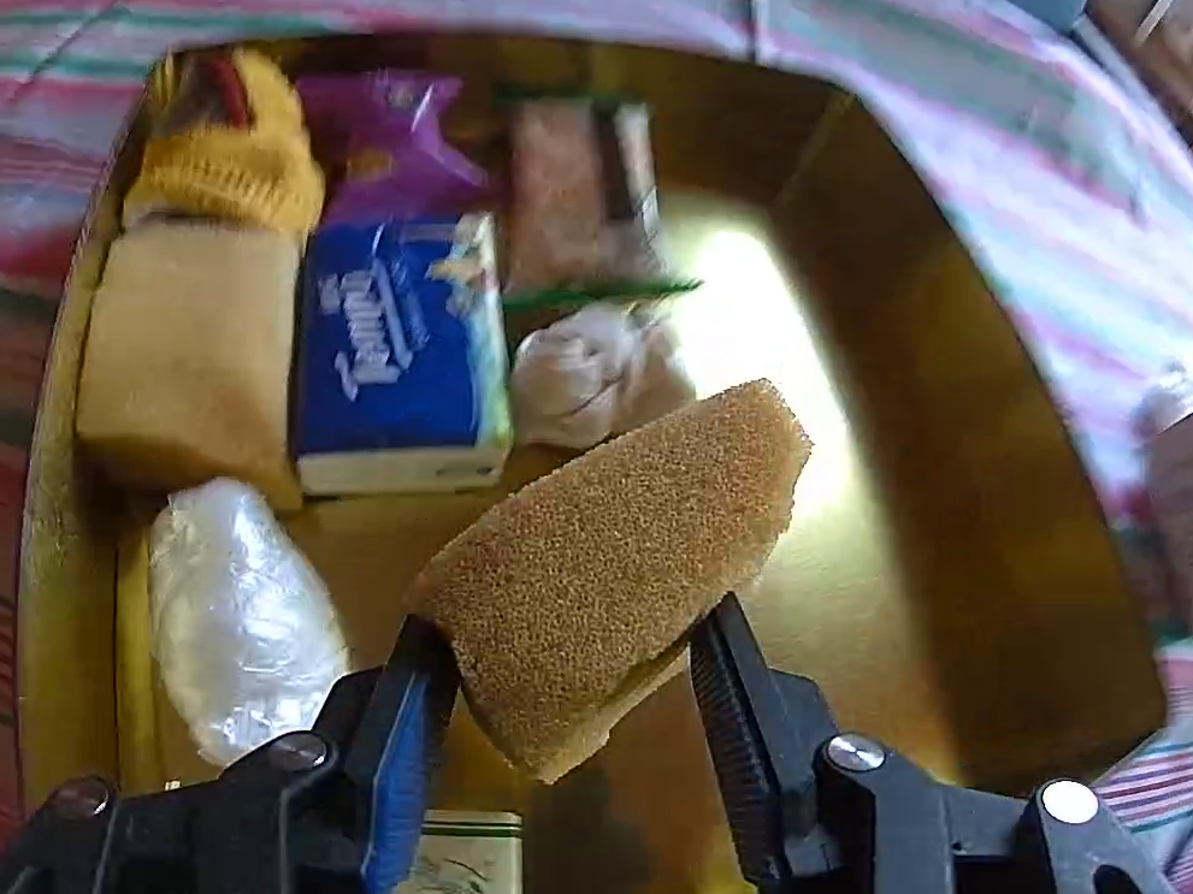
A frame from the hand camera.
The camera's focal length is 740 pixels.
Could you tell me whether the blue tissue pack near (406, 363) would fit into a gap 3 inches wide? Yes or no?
Yes

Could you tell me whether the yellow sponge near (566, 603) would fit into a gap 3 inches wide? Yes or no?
Yes

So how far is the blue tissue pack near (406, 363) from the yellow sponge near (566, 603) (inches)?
Approximately 3.8 inches

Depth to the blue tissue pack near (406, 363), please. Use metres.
Approximately 0.178 metres

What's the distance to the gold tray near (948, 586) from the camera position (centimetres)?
Approximately 21.8 centimetres

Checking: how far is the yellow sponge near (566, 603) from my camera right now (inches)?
Approximately 3.8 inches

